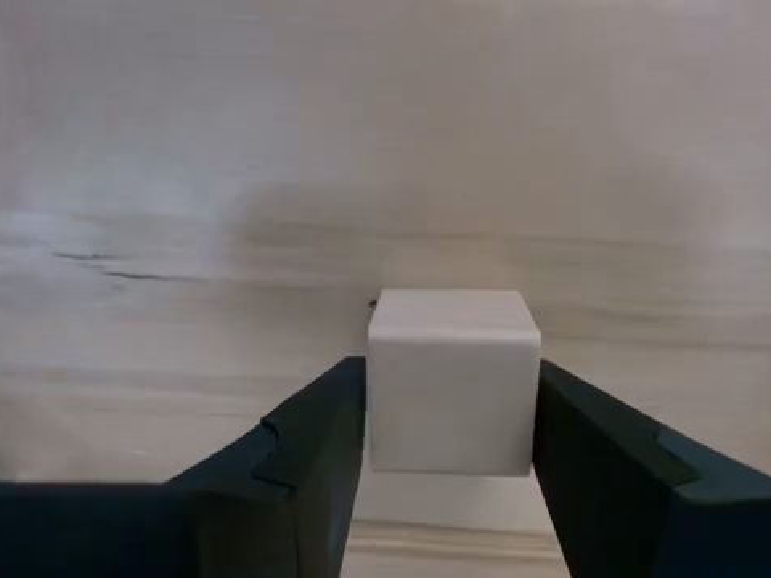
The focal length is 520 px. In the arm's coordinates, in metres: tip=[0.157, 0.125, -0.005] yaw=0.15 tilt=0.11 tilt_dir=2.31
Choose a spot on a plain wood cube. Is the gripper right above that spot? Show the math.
Plain wood cube: pixel (453, 370)
Going straight down, the gripper lands at: (453, 384)
Gap right in the picture ≈ 0.000 m
Gap up in the picture ≈ 0.010 m
Picture right, in the arm's axes = (cos(yaw), sin(yaw)) = (cos(0.15), sin(0.15)) = (0.989, 0.149)
Picture up, in the arm's axes = (-sin(yaw), cos(yaw)) = (-0.149, 0.989)
Move = gap right × picture right + gap up × picture up = 0.000 × (0.989, 0.149) + 0.010 × (-0.149, 0.989) = (-0.001, 0.010) m
Goal = tip + move = (0.157, 0.125) + (-0.001, 0.010) = (0.156, 0.135) m
Length of the move = √((-0.001)² + 0.010²) = 0.010 m
Lined up (within 0.02 m)? 0.010 < 0.02, so yes
